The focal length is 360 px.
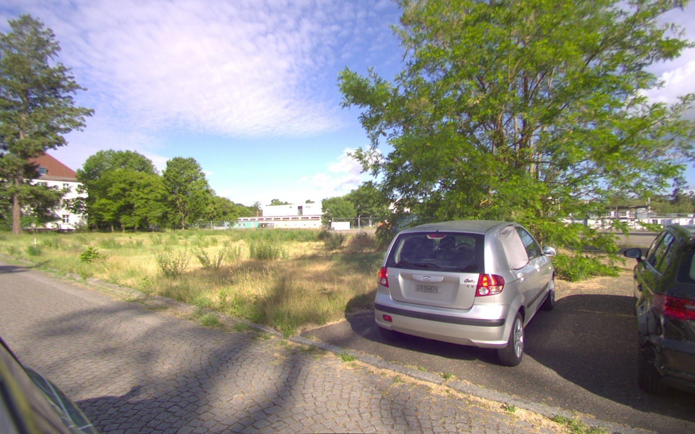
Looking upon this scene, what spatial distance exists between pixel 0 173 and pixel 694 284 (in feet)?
217

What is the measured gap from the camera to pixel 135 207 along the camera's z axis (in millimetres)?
58029

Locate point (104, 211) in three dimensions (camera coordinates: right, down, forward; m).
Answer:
(-40.42, -0.71, 61.52)

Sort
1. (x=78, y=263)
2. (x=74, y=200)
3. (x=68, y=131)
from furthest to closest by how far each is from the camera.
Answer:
(x=74, y=200)
(x=68, y=131)
(x=78, y=263)

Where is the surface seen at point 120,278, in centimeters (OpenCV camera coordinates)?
(-584, 162, 953)

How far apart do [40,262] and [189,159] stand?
42850 mm

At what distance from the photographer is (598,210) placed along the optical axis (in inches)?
539

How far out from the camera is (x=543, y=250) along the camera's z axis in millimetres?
5247

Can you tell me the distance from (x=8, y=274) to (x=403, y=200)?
43.0 ft

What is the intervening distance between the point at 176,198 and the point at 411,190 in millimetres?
50977

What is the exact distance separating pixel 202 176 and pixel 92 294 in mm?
51188

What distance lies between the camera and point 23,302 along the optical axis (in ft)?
23.3

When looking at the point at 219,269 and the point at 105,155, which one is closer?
the point at 219,269

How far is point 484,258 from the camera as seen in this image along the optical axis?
4473mm

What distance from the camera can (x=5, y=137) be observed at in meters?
49.6

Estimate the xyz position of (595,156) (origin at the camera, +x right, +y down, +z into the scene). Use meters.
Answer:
(5.47, -1.23, 7.78)

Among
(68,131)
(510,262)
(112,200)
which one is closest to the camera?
(510,262)

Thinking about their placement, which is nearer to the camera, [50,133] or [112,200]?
[50,133]

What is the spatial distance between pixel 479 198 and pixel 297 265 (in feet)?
19.7

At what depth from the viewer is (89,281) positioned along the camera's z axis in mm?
10305

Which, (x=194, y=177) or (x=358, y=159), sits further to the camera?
(x=194, y=177)

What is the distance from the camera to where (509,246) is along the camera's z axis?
3.88m

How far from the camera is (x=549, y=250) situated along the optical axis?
17.3 feet
